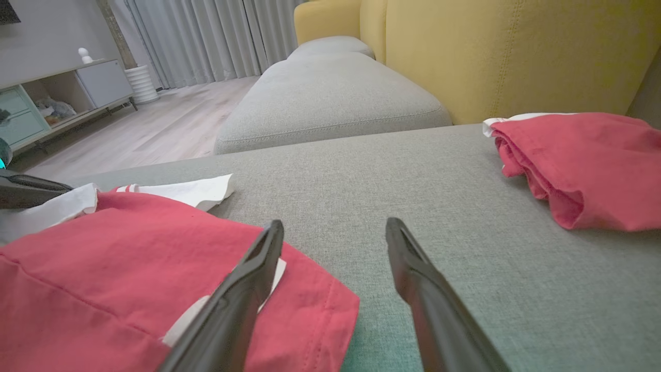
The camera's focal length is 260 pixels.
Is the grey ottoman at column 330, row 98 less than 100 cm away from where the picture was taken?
yes
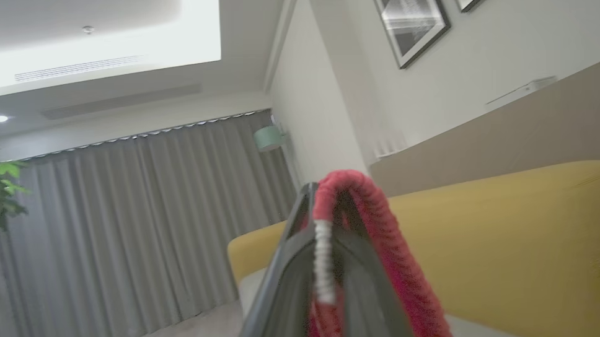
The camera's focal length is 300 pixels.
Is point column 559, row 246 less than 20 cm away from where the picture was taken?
no
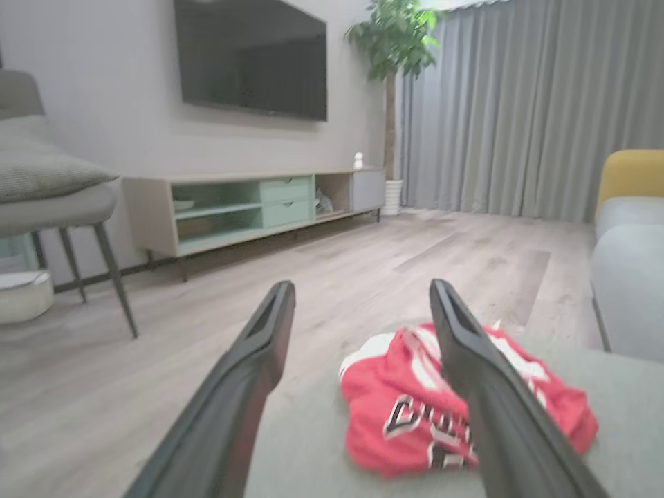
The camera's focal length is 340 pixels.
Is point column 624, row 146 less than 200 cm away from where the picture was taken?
no
